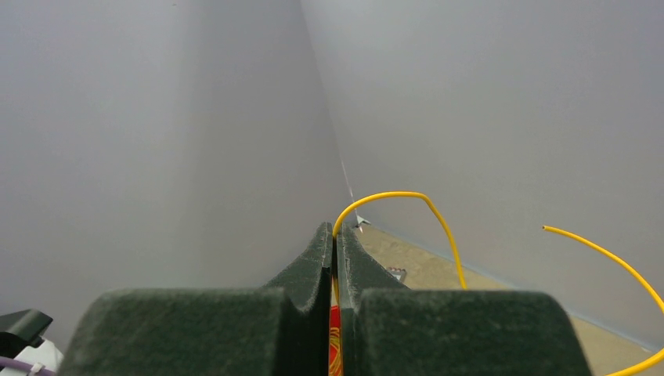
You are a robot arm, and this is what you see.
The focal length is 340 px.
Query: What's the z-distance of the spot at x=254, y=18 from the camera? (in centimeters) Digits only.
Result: 77.1
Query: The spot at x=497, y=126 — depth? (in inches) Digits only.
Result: 22.7
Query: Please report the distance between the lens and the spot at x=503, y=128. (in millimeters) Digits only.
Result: 571
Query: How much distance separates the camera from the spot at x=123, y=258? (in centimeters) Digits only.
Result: 72.3
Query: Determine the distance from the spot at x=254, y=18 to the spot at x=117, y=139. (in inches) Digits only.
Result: 15.6
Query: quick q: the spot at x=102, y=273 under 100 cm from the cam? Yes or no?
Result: Yes
